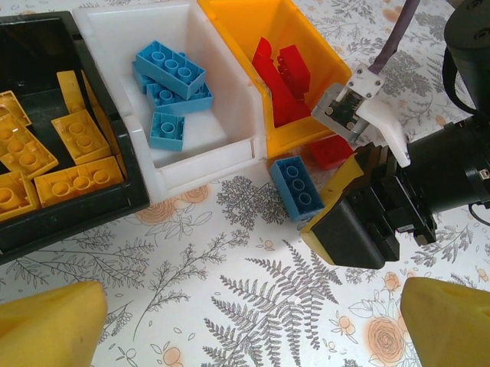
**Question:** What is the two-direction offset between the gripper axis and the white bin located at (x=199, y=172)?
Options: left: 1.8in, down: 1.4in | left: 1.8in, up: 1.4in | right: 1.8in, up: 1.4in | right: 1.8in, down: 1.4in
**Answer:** left: 1.8in, down: 1.4in

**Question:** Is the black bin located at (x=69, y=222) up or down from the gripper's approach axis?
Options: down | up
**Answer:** down

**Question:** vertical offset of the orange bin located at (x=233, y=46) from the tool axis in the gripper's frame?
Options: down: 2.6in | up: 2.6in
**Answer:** up: 2.6in

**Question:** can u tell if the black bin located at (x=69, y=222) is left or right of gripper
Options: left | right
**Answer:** left

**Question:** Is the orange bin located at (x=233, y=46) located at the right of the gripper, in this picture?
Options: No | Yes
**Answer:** No

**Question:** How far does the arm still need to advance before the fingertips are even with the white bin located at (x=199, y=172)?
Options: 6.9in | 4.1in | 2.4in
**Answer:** 6.9in

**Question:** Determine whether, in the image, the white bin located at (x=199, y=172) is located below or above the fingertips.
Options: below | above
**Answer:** above

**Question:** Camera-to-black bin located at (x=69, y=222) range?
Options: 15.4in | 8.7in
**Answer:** 8.7in

